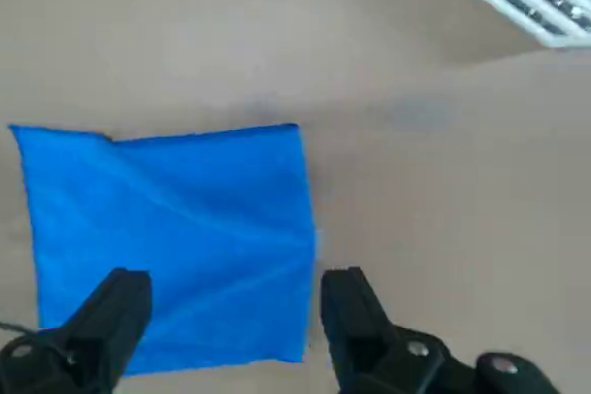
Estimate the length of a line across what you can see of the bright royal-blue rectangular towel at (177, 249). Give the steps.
True size ≈ 38.4 cm
Edge pixels: (35, 250), (314, 249)
Apparent size = √((314 - 35)² + (250 - 249)²) = 279 px
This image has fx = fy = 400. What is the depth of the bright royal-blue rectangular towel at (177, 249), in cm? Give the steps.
Depth = focal length × true size / apparent size = 400 × 38.4 / 279 = 55.1 cm
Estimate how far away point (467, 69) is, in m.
0.529
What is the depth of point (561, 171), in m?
0.559
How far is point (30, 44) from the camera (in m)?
0.500
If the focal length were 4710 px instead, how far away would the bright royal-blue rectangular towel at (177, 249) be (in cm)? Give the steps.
Depth = focal length × true size / apparent size = 4710 × 38.4 / 279 = 648.3 cm
